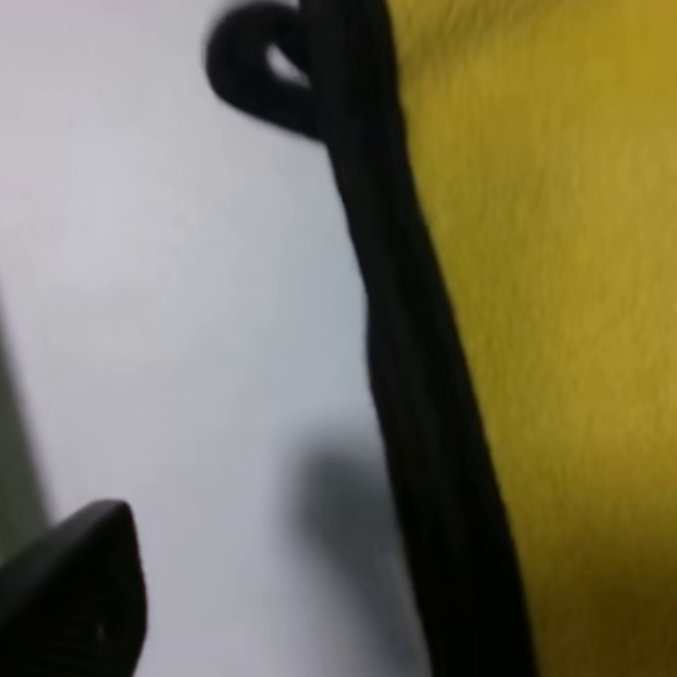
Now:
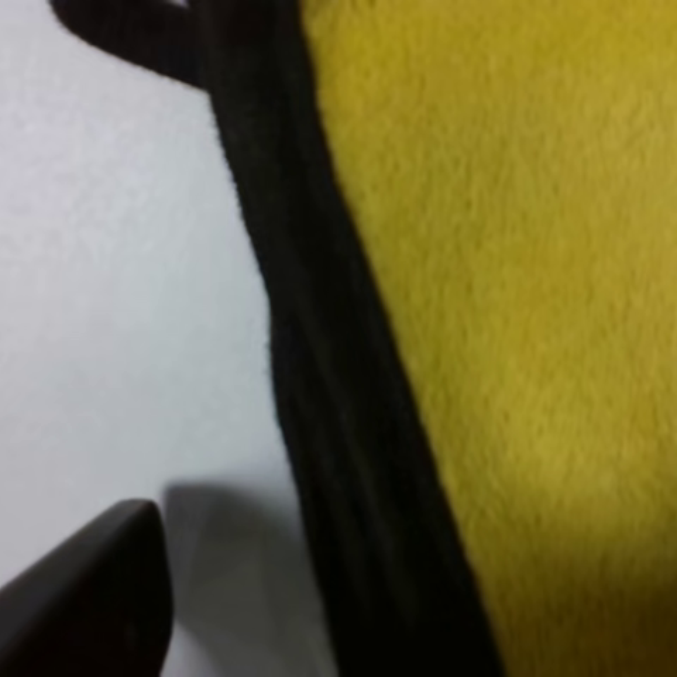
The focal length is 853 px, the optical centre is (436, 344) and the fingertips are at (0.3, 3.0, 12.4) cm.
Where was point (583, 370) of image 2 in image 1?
[599, 350]
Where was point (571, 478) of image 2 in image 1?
[591, 436]
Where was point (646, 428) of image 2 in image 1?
[648, 395]
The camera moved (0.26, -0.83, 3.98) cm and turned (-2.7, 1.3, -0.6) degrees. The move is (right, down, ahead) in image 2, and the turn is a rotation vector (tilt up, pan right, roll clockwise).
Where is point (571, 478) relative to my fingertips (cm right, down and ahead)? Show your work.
In image 1: (591, 436)
Lens distortion: small
With the camera's turn undone = (591, 436) rotated by (2.7, -1.3, 0.6) degrees = (570, 397)
Shift in y = 397 - 478 = -81 px
Pixels from centre = 397 - 344 = 53 px
Depth = (focal length × move down - pixels from centre × move ahead) / shift = (853 × (-0.83) - 53 × 3.98) / (-81) = (-707.99 - 210.94) / (-81) = -918.93 / (-81) = 11.3 cm
Right of the camera = (x - centre x) × depth / focal length = (571 - 436) × 11.3 / 853 = 1.8 cm
Down from the camera = (y - centre y) × depth / focal length = (478 - 344) × 11.3 / 853 = 1.8 cm
Offset = (right, down, depth) - fingertips = (1.8, 1.8, 11.3) - (0.3, 3.0, 12.4) = (1.5, -1.2, -1.1) cm
Between the fingers? maybe
